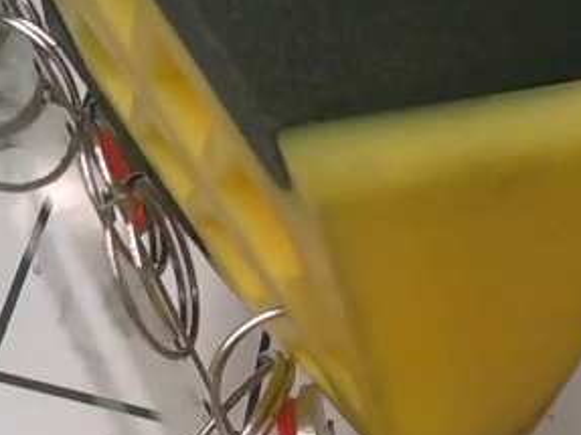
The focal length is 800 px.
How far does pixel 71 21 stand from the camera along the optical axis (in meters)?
0.09

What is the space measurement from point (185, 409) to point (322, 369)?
241mm

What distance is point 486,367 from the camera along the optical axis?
0.212ft

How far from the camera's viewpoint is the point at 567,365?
6.8 cm

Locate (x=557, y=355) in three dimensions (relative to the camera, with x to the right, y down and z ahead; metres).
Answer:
(0.023, 0.012, 0.066)

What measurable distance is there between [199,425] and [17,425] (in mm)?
66

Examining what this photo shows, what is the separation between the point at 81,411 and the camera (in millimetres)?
293

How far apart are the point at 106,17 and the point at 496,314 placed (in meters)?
0.04

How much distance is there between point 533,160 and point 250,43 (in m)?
0.02

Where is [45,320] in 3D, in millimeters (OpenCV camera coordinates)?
(-93, 40, 305)

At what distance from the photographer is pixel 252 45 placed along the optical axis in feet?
0.16

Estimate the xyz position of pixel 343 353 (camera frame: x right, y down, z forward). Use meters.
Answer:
(0.004, 0.011, 0.065)

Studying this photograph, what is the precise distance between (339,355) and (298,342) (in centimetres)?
1.1

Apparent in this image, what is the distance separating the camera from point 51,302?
1.016ft

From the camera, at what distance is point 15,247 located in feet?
1.04

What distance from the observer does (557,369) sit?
68 millimetres

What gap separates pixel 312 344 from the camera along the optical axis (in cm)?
7.2
